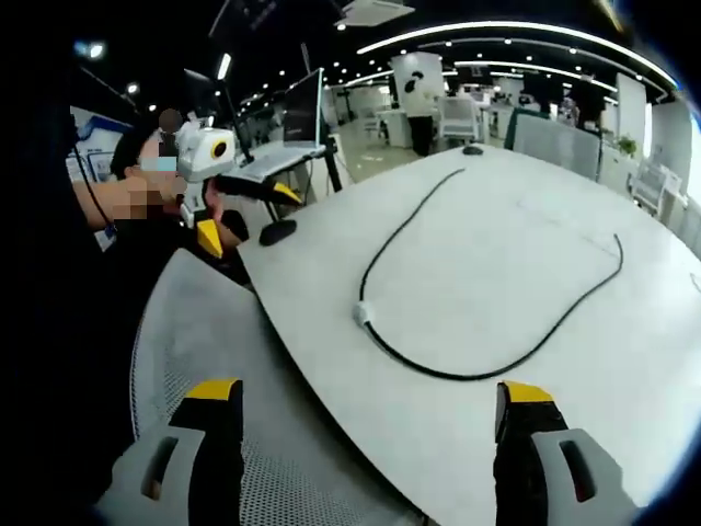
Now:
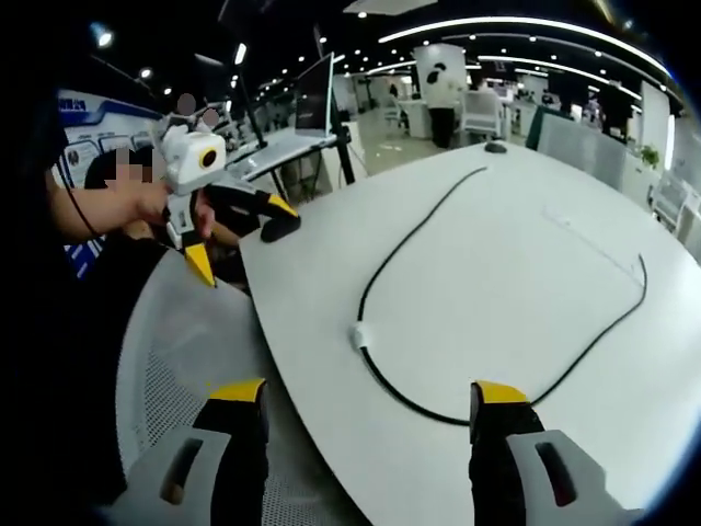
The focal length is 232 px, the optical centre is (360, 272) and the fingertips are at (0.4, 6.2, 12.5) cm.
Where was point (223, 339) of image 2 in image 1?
[234, 329]
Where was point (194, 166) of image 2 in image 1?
[206, 156]
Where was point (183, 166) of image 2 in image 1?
[196, 156]
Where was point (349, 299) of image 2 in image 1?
[350, 284]
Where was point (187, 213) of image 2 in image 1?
[200, 197]
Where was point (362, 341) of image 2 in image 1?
[366, 317]
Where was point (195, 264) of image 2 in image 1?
[206, 238]
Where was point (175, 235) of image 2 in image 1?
[188, 213]
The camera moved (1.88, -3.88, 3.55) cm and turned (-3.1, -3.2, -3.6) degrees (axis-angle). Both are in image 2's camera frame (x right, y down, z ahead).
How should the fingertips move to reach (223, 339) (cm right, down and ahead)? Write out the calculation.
Match in image 1: (234, 329)
Lens distortion: too large to triangulate
Estimated depth ~ 26.9 cm
Right of the camera ~ -18.8 cm
Down from the camera ~ 9.2 cm
From the fingertips = (right, down, depth) - fingertips = (-18.8, 9.2, 26.9) - (0.4, 6.2, 12.5) = (-19.2, 3.0, 14.4) cm
If I closed now, would that point be between the fingertips? no
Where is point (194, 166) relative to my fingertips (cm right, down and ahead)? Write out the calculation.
Match in image 1: (206, 156)
Lens distortion: too large to triangulate
Estimated depth ~ 18.9 cm
Right of the camera ~ -18.6 cm
Down from the camera ~ -11.8 cm
From the fingertips = (right, down, depth) - fingertips = (-18.6, -11.8, 18.9) - (0.4, 6.2, 12.5) = (-19.0, -18.0, 6.4) cm
If I closed now, would that point be between the fingertips? no
